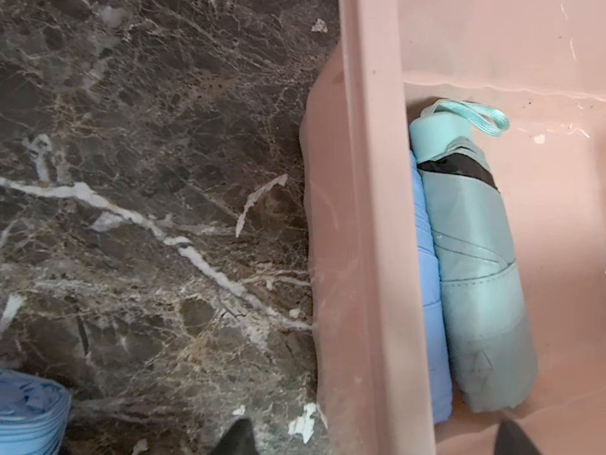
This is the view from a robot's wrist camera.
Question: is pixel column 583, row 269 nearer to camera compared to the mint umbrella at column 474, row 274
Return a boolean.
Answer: false

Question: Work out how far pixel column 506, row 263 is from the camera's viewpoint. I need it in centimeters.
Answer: roughly 22.8 centimeters

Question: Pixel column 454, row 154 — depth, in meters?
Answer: roughly 0.229 meters

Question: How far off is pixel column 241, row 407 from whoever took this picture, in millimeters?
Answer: roughly 239 millimeters

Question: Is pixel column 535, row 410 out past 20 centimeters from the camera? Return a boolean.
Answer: true

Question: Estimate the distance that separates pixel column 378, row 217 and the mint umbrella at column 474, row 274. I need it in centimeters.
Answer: roughly 13.7 centimeters

